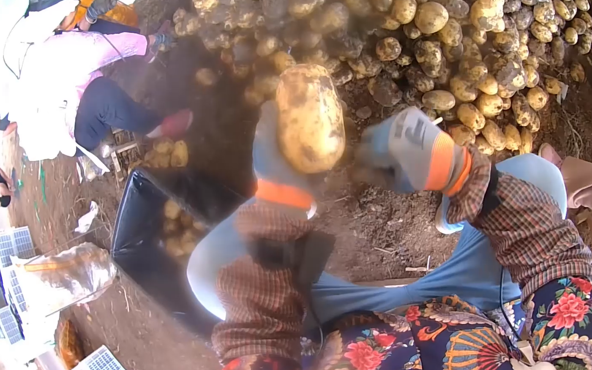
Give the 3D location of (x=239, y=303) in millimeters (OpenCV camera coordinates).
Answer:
(-73, 145, 293)

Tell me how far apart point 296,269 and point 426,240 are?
55.9 centimetres

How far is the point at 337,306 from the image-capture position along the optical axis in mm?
417

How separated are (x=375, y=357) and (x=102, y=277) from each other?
53.93 inches

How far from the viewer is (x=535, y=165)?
0.843 feet

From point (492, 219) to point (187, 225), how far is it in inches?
33.38

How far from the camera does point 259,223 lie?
31.2cm

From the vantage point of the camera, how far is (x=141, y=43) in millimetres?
747

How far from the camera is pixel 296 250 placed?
323 mm

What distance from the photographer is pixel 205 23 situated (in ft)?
2.570

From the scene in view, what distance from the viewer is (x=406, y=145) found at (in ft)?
0.848

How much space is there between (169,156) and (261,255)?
740 mm

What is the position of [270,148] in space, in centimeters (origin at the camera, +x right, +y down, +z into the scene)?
(-3.0, -4.2, 30.2)

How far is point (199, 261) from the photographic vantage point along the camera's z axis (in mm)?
383

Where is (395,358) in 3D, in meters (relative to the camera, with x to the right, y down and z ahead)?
(0.101, 0.179, 0.211)

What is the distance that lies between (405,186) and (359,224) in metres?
0.499

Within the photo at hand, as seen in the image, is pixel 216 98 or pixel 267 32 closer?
pixel 267 32

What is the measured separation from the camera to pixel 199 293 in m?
0.383

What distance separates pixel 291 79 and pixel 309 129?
0.062m
